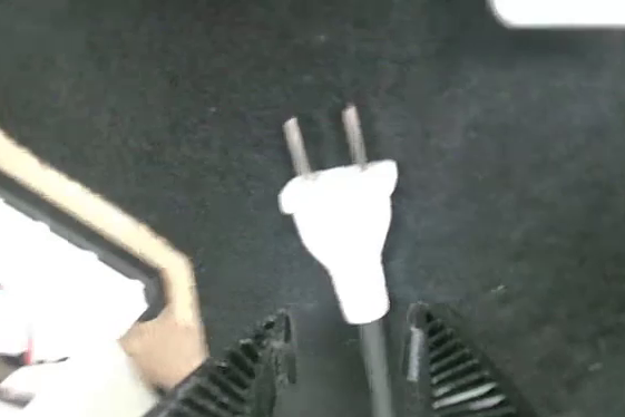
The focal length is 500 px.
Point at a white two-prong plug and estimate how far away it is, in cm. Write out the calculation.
Location: (339, 206)
Endpoints: (282, 210), (390, 217)
Apparent size = √((390 − 282)² + (217 − 210)²) = 108 px
Real size ≈ 2.6 cm
Depth = focal length × real size / apparent size = 500 × 2.6 / 108 = 12.0 cm
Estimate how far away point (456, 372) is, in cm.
10.0
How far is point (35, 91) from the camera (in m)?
0.123
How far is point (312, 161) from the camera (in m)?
0.118
